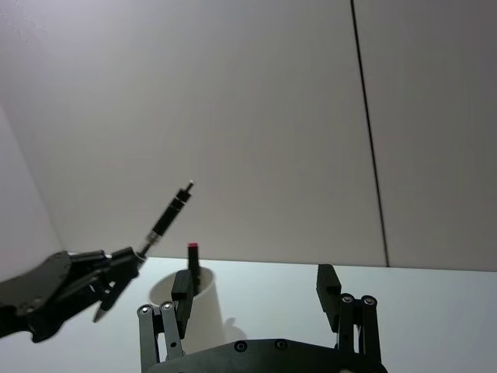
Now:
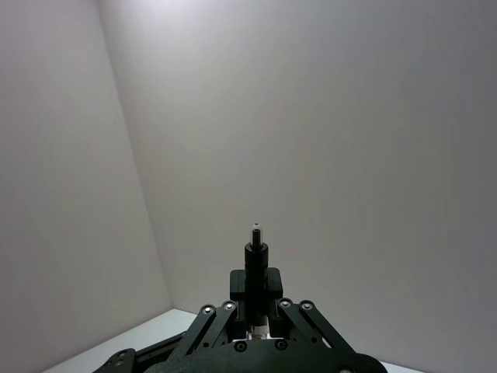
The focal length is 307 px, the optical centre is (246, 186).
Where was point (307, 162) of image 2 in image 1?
[192, 109]
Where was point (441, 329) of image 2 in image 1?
[286, 231]
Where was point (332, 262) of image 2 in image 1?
[214, 192]
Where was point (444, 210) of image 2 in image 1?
[290, 149]
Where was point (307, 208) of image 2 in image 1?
[194, 149]
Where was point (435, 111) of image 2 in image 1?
[286, 76]
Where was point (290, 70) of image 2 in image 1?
[176, 23]
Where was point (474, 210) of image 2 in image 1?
[307, 148]
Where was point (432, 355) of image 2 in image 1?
[281, 249]
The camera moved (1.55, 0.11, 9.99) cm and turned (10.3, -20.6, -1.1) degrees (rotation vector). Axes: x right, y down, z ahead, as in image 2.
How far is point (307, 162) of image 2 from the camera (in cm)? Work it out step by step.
In image 1: (192, 109)
Lens distortion: small
Without the rotation = (192, 109) rotated by (-10.3, 20.6, 1.1) degrees = (305, 166)
Shift in y = 166 − 162 = 4 px, too small to triangulate
Estimated depth ≈ 50.5 cm
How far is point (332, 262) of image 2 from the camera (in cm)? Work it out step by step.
In image 1: (214, 192)
Lens distortion: small
Without the rotation = (214, 192) rotated by (-10.3, 20.6, 1.1) degrees = (326, 250)
Shift in y = 250 − 262 = -12 px
Pixels from centre = 250 − 186 = 64 px
Depth = (focal length × move down − pixels from centre × move ahead) ÷ shift = (307 × 0.11 − 64 × 9.99) ÷ (-12) = (33.77 − 639.36) ÷ (-12) = -605.59 ÷ (-12) = 50.5 cm
